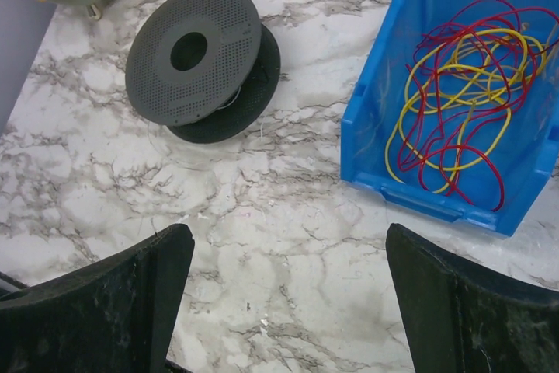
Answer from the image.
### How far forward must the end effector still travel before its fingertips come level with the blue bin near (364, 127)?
15.3 cm

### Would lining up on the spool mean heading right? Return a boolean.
false

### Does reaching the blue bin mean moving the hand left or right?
right

